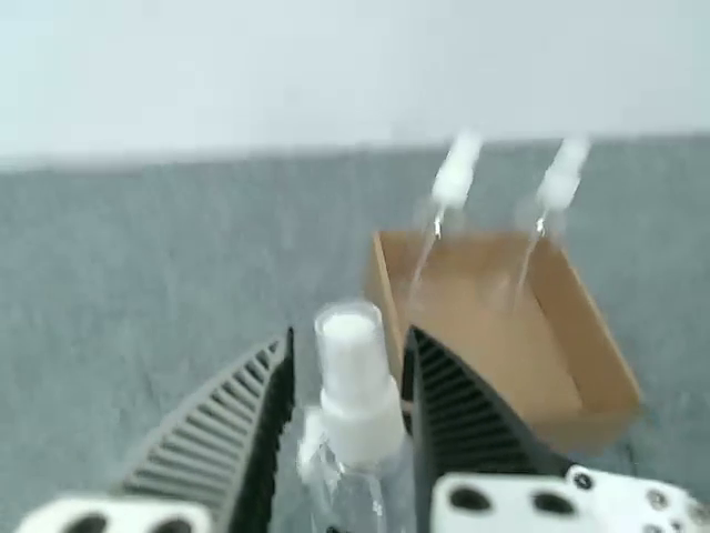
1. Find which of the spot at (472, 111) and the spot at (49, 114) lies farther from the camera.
spot at (472, 111)
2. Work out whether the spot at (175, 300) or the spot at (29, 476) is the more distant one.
spot at (175, 300)
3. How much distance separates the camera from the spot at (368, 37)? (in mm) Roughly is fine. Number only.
491
